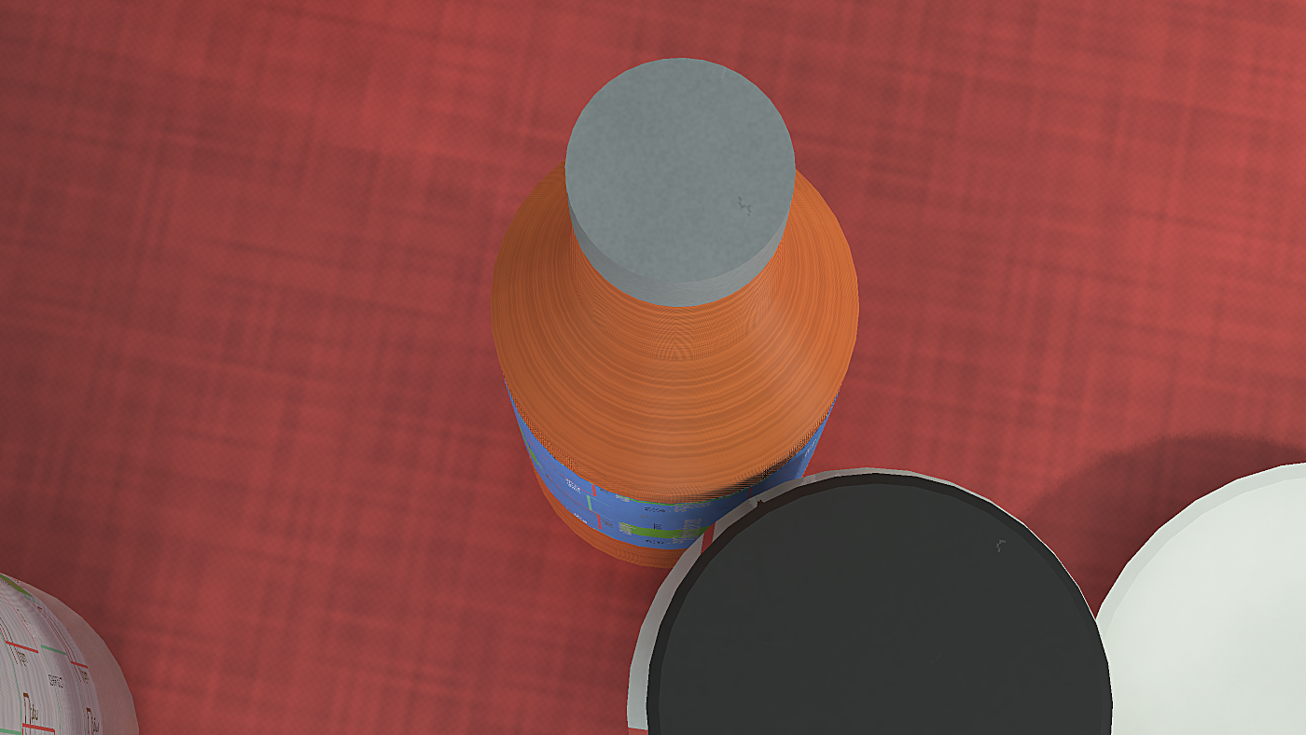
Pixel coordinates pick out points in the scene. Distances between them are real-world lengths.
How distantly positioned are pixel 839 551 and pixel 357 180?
0.618 ft

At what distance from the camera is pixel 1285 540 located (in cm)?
58.2

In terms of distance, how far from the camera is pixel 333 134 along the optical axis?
60.6 centimetres

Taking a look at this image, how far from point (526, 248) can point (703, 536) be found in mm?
64

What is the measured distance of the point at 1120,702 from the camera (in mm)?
574

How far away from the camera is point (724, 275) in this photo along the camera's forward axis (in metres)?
0.367

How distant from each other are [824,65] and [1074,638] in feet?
0.628

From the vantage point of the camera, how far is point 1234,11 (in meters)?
0.611

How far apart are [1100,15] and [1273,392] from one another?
0.293 feet

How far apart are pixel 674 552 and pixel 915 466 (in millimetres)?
64

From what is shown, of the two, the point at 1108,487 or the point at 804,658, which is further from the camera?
the point at 1108,487

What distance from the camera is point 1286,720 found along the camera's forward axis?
58.2cm

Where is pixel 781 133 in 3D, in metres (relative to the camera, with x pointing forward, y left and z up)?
(0.369, -0.017, 0.030)

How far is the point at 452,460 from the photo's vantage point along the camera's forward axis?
1.951 ft

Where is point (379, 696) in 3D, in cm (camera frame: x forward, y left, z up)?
(58.6, 5.7, -6.8)

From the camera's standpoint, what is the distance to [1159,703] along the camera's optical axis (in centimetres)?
58.0

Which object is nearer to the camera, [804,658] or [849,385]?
[804,658]

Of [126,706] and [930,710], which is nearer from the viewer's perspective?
[930,710]

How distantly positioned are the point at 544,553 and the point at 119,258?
0.362 ft

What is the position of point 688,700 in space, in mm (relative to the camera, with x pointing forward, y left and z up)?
(453, -6, -53)

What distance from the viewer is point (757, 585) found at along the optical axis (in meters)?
0.456
